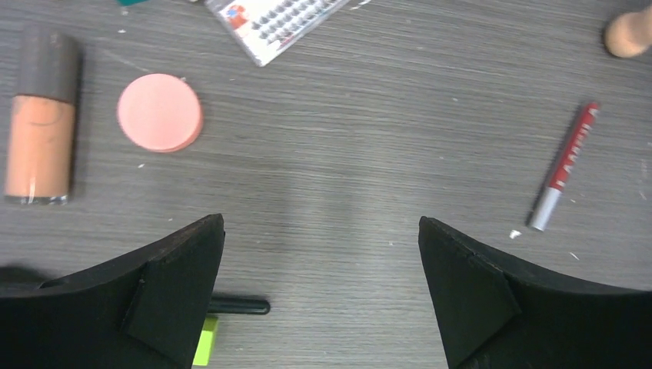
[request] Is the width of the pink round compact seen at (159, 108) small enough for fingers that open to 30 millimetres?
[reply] No
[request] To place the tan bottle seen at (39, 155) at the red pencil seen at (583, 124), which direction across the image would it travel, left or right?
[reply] Right
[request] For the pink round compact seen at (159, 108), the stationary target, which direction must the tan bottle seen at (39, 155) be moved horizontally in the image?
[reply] Right
